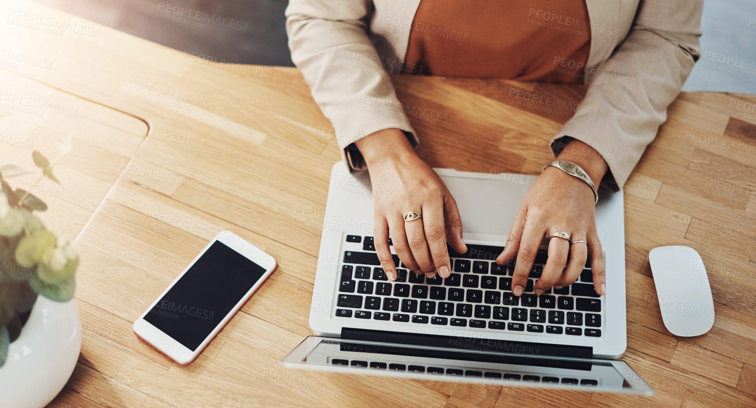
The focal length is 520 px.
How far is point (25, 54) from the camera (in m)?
0.687
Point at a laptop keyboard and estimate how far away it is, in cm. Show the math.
Position in the image: (463, 294)
Edge pixels: (338, 281), (599, 310)
Apparent size = sqrt((599 - 338)**2 + (310 - 281)**2) = 263 px
True size ~ 27.0 cm
Distance = focal length * true size / apparent size = 520 * 27.0 / 263 = 53.4 cm
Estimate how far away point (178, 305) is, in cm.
54.5
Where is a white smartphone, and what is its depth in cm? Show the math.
Position in the image: (205, 297)
Edge pixels: (153, 346), (255, 246)
Apparent size = sqrt((255 - 153)**2 + (346 - 246)**2) = 143 px
True size ~ 15.0 cm
Distance = focal length * true size / apparent size = 520 * 15.0 / 143 = 54.5 cm
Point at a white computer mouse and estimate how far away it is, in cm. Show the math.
Position in the image: (682, 290)
Edge pixels: (668, 245), (696, 335)
Apparent size = sqrt((696 - 668)**2 + (335 - 245)**2) = 94 px
True size ~ 9.8 cm
Distance = focal length * true size / apparent size = 520 * 9.8 / 94 = 54.2 cm
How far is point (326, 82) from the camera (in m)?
0.633
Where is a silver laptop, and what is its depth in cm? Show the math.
Position in the image: (466, 298)
Edge pixels: (315, 280), (623, 319)
Apparent size = sqrt((623 - 315)**2 + (319 - 280)**2) = 310 px
True size ~ 31.6 cm
Distance = focal length * true size / apparent size = 520 * 31.6 / 310 = 53.0 cm
